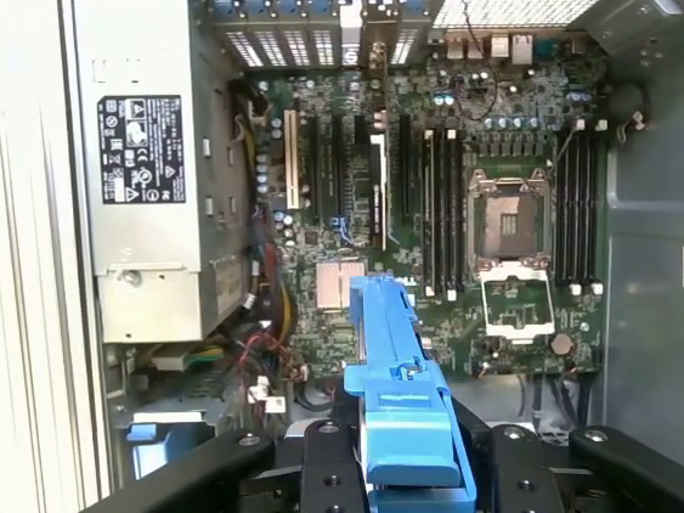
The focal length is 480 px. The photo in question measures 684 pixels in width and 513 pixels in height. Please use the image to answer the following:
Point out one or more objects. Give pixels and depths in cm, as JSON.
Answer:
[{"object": "motherboard", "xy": [452, 210], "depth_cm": 44.0}]

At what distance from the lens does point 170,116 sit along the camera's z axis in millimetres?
290

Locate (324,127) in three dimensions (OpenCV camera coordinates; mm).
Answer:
(-15, -117, 436)

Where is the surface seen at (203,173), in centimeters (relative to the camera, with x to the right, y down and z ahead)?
(-8.8, -5.3, 30.9)

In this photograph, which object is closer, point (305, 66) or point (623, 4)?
point (623, 4)

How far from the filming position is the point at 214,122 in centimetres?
33.8

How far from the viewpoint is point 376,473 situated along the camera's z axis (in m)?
0.108

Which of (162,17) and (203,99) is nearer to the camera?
(162,17)

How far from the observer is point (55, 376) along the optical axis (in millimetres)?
491

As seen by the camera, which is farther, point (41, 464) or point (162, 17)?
point (41, 464)

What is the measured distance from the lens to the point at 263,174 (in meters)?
0.438

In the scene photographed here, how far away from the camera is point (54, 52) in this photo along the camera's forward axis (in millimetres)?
284

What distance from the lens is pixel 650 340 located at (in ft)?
1.267

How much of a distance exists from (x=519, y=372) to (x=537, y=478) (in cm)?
39.7

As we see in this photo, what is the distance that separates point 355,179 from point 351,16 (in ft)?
0.491

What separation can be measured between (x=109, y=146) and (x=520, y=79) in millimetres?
345

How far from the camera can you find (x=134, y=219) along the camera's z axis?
0.297 m

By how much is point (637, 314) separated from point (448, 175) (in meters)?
0.202
